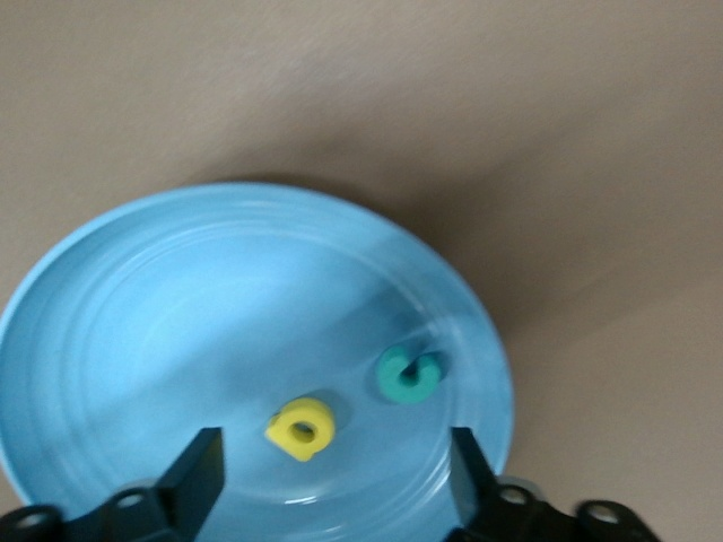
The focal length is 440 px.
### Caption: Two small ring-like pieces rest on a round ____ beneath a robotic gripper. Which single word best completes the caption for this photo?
Plate

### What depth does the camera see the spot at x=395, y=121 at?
15.6 centimeters.

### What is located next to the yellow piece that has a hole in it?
A small teal piece with a curved, open-ring shape is next to it.

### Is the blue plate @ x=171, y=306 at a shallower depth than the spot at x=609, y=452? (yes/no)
Yes.

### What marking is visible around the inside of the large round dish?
Faint concentric circular ridges run around the inside of the dish.

